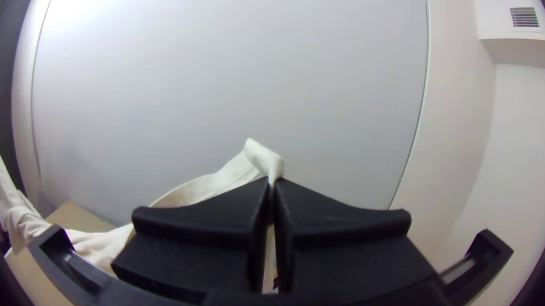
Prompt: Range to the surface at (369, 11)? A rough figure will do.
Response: approximately 19 inches

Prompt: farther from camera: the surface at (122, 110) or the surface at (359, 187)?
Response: the surface at (359, 187)

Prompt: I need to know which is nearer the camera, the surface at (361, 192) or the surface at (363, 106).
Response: the surface at (363, 106)

